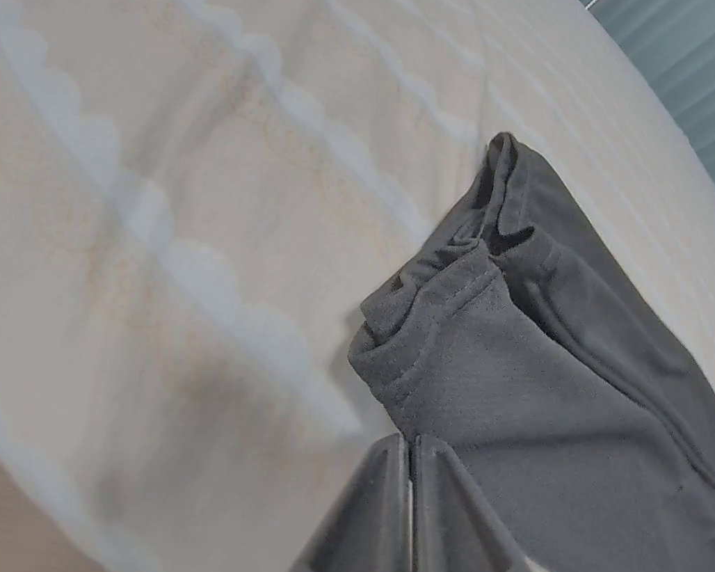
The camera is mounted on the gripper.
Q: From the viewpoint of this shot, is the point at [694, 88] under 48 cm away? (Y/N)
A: N
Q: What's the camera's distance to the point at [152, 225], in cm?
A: 10.2 cm
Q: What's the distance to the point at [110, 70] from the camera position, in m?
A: 0.107 m
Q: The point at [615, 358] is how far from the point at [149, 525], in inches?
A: 8.5 in
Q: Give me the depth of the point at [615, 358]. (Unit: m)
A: 0.169 m
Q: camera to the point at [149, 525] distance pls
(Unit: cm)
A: 8.0 cm
